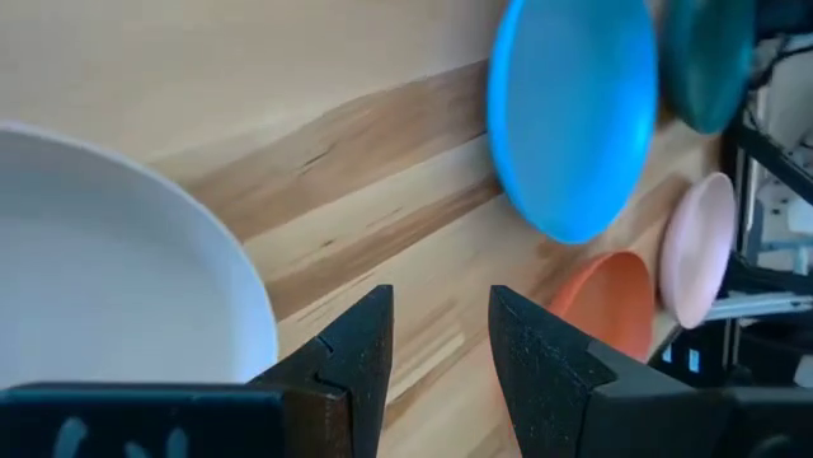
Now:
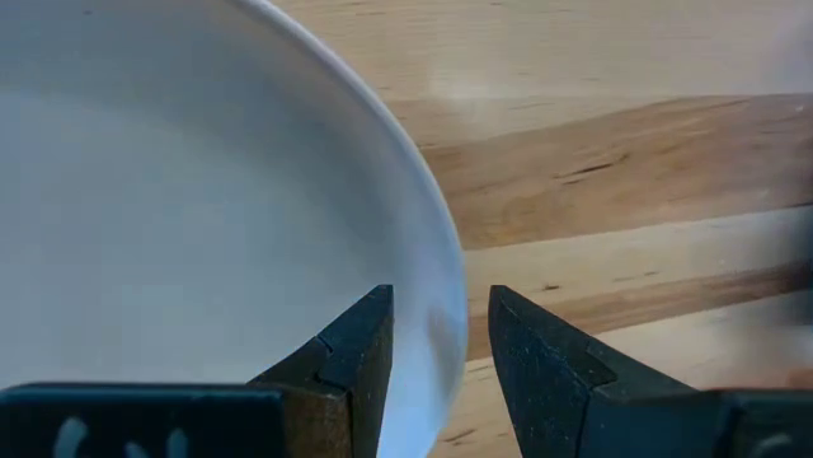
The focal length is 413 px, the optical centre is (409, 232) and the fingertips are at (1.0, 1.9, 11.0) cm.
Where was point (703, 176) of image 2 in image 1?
[396, 140]
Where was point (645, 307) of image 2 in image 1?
[404, 234]
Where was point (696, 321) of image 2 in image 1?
[449, 231]
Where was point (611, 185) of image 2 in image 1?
[334, 164]
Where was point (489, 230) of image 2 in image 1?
[263, 219]
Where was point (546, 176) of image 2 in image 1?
[285, 172]
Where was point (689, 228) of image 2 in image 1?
[407, 173]
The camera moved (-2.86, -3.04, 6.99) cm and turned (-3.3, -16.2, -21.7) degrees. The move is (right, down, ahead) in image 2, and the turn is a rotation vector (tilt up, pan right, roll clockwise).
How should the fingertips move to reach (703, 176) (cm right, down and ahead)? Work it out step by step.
In image 1: (396, 140)
Lens distortion: small
Without the rotation = (396, 140) rotated by (3.3, 16.2, 21.7) degrees = (555, 135)
Disparity in x = 555 - 703 = -148 px
Pixels from centre = 555 - 409 = 146 px
Depth = (focal length * move right - pixels from centre * move ahead) / disparity = (413 * (-2.86) - 146 * 6.99) / (-148) = (-1181.18 - 1020.54) / (-148) = -2201.72 / (-148) = 14.9 cm
Right of the camera ~ 10.8 cm
Down from the camera ~ -2.1 cm
Offset = (right, down, depth) - fingertips = (10.8, -2.1, 14.9) - (1.0, 1.9, 11.0) = (9.8, -4.0, 3.9) cm
If I closed now, would that point be between the fingertips? no
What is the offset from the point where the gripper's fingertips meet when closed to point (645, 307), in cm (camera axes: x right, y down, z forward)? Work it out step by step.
In image 1: (404, 234)
Lens distortion: small
Without the rotation = (404, 234) rotated by (3.3, 16.2, 21.7) degrees = (525, 231)
Disparity in x = 525 - 645 = -120 px
Pixels from centre = 525 - 409 = 116 px
Depth = (focal length * move right - pixels from centre * move ahead) / disparity = (413 * (-2.86) - 116 * 6.99) / (-120) = (-1181.18 - 810.84) / (-120) = -1992.02 / (-120) = 16.6 cm
Right of the camera = (x - centre x) * depth / focal length = (645 - 409) * 16.6 / 413 = 9.5 cm
Down from the camera = (y - centre y) * depth / focal length = (307 - 232) * 16.6 / 413 = 3.0 cm
Offset = (right, down, depth) - fingertips = (9.5, 3.0, 16.6) - (1.0, 1.9, 11.0) = (8.5, 1.1, 5.6) cm
If I closed now, would that point be between the fingertips? no
